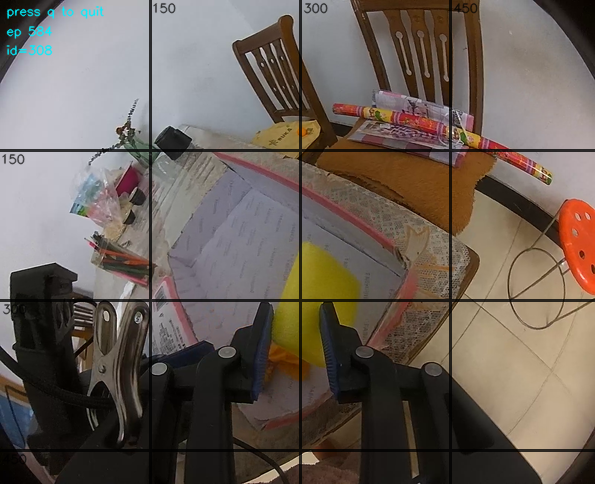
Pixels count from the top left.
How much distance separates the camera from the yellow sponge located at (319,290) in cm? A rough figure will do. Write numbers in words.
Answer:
thirteen centimetres
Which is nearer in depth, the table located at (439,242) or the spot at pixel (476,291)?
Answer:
the table located at (439,242)
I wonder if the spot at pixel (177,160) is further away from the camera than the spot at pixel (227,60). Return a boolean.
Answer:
false
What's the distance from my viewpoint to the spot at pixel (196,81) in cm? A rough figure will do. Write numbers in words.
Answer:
ninety-two centimetres
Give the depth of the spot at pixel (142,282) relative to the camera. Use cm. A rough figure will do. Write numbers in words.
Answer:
forty centimetres
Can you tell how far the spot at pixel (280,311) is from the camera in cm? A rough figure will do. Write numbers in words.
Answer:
thirteen centimetres
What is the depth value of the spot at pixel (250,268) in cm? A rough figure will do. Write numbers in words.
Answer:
twenty-seven centimetres
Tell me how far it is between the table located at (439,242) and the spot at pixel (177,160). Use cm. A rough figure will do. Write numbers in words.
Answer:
eighty centimetres
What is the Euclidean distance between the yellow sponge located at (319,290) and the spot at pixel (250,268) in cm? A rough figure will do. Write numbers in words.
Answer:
fifteen centimetres
